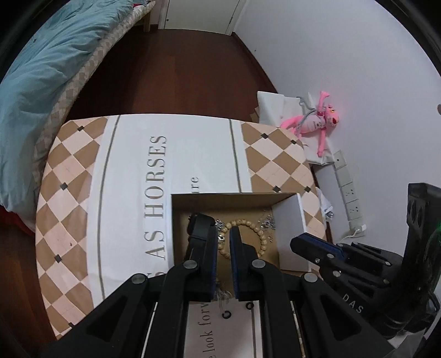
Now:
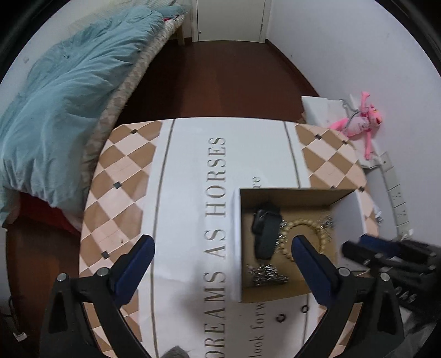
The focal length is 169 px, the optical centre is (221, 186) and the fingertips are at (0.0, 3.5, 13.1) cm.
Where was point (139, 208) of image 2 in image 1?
[84, 209]
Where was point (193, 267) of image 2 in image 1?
[136, 268]
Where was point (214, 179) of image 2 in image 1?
[153, 180]
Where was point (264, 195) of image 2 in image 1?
[199, 199]
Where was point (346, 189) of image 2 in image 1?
[286, 193]
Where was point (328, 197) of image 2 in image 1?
[268, 199]
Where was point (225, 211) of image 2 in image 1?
[162, 212]
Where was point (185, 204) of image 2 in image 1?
[125, 206]
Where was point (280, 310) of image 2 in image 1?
[224, 308]
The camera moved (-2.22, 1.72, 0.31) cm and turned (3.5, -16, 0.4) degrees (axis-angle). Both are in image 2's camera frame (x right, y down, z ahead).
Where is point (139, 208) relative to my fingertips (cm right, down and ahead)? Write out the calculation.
In image 1: (84, 209)
Lens distortion: too large to triangulate
Depth ≈ 23.9 cm
Right of the camera ≈ -12.6 cm
Down from the camera ≈ 3.3 cm
Offset = (right, down, depth) − fingertips = (-12.6, 3.3, 23.9) − (0.0, 3.5, 13.1) = (-12.6, -0.2, 10.8) cm
Between the fingers? no
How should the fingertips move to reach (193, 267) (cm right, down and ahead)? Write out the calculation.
In image 1: (136, 268)
Lens distortion: too large to triangulate
Depth ≈ 20.9 cm
Right of the camera ≈ -3.7 cm
Down from the camera ≈ 11.0 cm
Offset = (right, down, depth) − fingertips = (-3.7, 11.0, 20.9) − (0.0, 3.5, 13.1) = (-3.7, 7.5, 7.8) cm
Between the fingers? no
